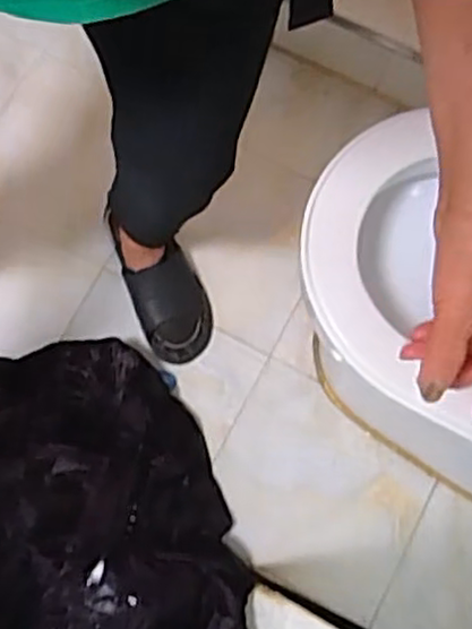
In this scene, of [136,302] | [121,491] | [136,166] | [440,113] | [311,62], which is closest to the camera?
[440,113]

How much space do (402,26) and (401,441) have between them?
62.1 centimetres

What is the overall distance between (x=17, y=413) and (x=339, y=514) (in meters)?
0.488

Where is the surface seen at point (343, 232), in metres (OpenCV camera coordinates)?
(0.113, -0.088, 0.860)

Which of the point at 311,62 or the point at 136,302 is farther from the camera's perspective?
the point at 311,62

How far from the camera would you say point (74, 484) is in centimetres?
103.4

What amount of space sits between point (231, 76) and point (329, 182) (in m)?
0.219

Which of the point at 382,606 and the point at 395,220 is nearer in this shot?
the point at 395,220

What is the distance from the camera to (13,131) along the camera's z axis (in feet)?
4.230

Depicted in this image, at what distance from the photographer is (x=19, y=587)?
105.8 centimetres

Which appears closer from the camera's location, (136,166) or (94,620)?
(136,166)

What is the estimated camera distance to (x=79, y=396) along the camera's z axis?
3.596 feet

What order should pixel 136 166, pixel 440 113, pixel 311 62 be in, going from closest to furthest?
pixel 440 113 → pixel 136 166 → pixel 311 62

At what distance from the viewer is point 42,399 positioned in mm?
1089

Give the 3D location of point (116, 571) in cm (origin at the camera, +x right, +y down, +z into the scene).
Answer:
(-15.7, 33.6, 102.5)

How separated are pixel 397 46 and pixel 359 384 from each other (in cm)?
52.4

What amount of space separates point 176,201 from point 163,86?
0.146 metres

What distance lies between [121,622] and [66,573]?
0.337 feet

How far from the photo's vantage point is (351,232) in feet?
2.824

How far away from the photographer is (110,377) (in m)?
1.109

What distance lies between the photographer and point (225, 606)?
1067 millimetres

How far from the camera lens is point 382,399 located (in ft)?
3.758

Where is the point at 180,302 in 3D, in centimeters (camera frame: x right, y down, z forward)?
(-8.6, -1.8, 120.5)
